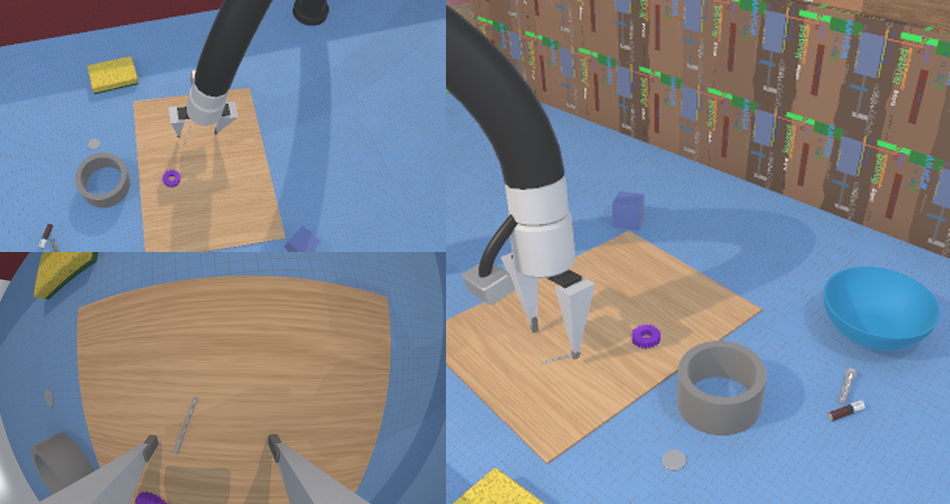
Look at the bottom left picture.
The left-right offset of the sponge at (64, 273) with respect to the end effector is 149 mm to the left.
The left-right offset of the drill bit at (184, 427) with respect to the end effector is 19 mm to the left.
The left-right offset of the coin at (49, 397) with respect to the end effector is 211 mm to the left.
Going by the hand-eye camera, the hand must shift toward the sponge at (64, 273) up.
